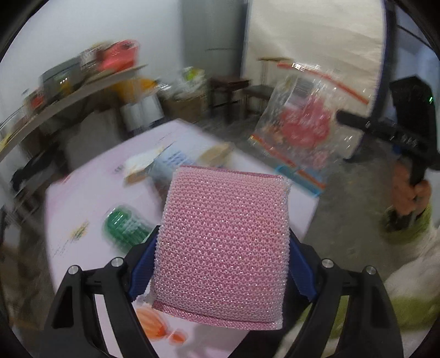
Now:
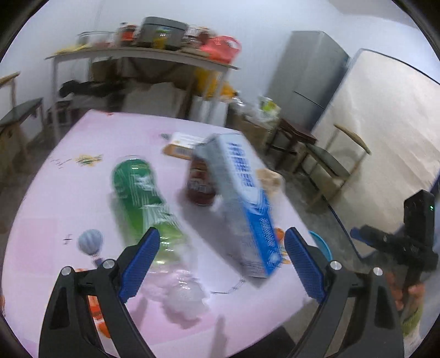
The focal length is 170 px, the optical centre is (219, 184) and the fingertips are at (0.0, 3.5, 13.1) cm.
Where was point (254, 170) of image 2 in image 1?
[202, 156]
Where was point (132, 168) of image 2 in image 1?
[117, 219]
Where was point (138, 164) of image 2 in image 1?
[119, 212]
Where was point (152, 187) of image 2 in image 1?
[140, 222]
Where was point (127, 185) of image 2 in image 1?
[122, 233]
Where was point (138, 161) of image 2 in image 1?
[117, 210]
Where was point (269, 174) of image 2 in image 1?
[217, 150]
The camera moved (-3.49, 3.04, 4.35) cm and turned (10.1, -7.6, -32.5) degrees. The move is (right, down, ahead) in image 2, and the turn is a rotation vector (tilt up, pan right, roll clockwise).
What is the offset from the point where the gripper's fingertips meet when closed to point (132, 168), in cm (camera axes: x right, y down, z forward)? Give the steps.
Match in image 1: (117, 219)
Lens distortion: too large to triangulate
Depth ≈ 21.6 cm
Right of the camera ≈ -12.3 cm
Down from the camera ≈ -2.3 cm
From the fingertips = (right, down, depth) - fingertips = (-12.3, -2.3, 21.6) - (0.0, 3.5, 13.1) = (-12.3, -5.8, 8.5) cm
If I closed now, would that point be between the fingertips? no
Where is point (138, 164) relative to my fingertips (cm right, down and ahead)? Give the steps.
Match in image 1: (119, 212)
Lens distortion: too large to triangulate
Depth ≈ 22.4 cm
Right of the camera ≈ -11.8 cm
Down from the camera ≈ -3.0 cm
From the fingertips = (right, down, depth) - fingertips = (-11.8, -3.0, 22.4) - (0.0, 3.5, 13.1) = (-11.8, -6.5, 9.3) cm
If I closed now, would that point be between the fingertips? no
